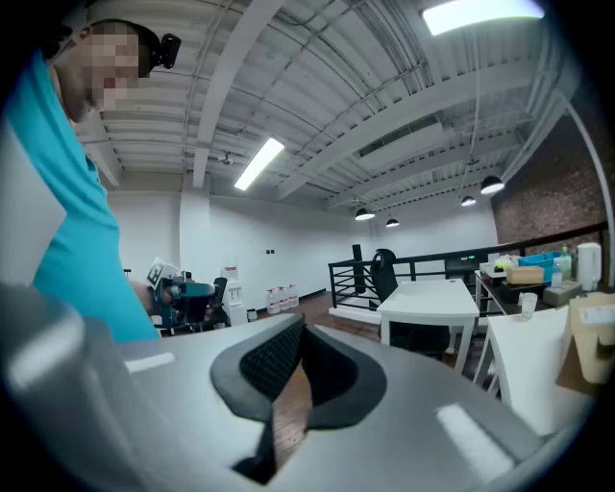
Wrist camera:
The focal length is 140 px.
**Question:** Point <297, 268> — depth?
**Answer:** 3.93m

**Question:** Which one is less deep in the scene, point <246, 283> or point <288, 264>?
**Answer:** Point <246, 283>

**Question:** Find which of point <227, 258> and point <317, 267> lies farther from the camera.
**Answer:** Point <317, 267>

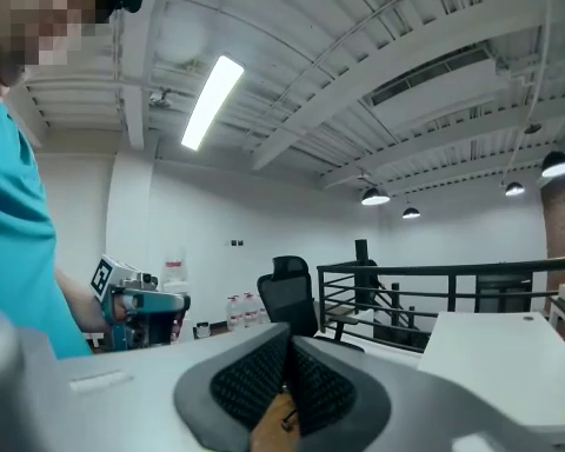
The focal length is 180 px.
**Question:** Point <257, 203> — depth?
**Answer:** 3.50m

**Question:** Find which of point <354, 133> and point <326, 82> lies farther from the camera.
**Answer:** Point <354, 133>

